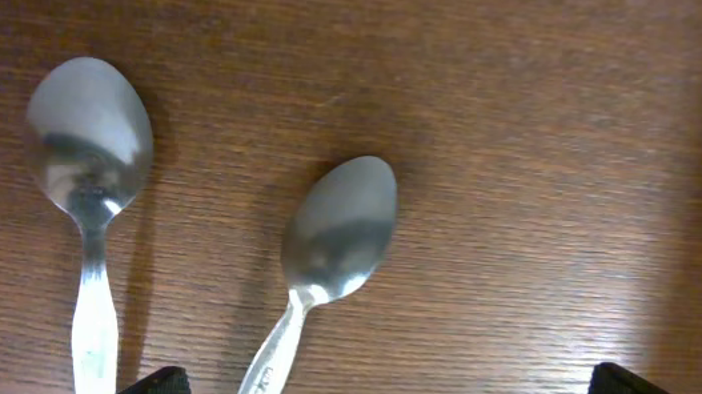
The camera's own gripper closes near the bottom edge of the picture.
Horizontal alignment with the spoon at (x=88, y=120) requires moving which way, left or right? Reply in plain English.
It's left for the spoon at (x=88, y=120).
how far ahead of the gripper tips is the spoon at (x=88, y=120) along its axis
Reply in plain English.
Roughly 39 millimetres.
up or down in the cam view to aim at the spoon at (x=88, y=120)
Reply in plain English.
Nudge it up.
